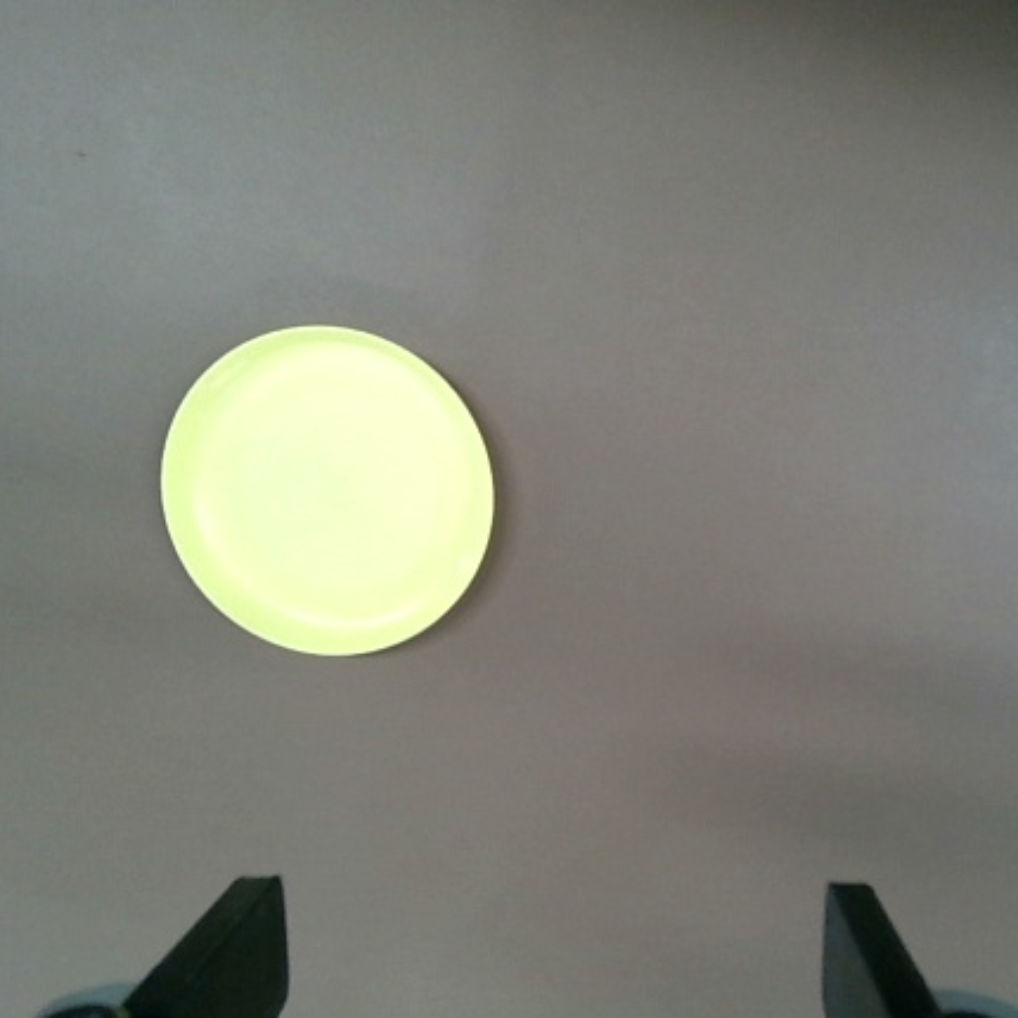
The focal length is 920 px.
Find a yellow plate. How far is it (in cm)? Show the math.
Pixel: (327, 479)
Endpoints: (162, 491), (493, 491)
Apparent size = 493 − 162 = 331 px
Actual size ≈ 18.5 cm
Depth = focal length × actual size ÷ apparent size = 920 × 18.5 ÷ 331 = 51.4 cm
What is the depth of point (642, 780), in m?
0.552
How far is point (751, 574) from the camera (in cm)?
53.3
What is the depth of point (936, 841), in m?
0.561
